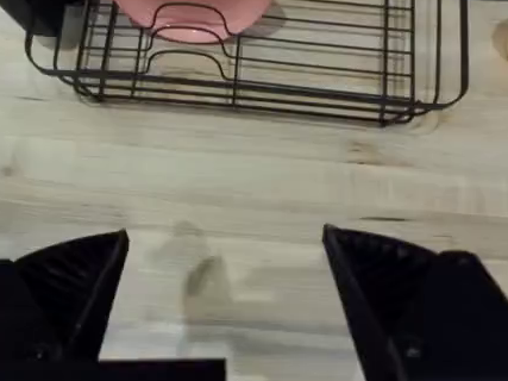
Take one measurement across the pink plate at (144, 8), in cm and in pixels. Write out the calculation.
True span ≈ 14.1 cm
Edge pixels: (129, 16), (261, 16)
Apparent span = 261 - 129 = 132 px
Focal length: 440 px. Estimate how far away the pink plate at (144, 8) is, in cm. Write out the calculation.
Depth = focal length · true span / apparent span = 440 · 14.1 / 132 = 47.0 cm
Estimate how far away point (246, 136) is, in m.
0.477
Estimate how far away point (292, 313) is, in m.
0.439
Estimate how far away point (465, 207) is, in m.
0.462
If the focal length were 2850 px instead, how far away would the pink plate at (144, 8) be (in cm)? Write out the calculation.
Depth = focal length · true span / apparent span = 2850 · 14.1 / 132 = 304.4 cm
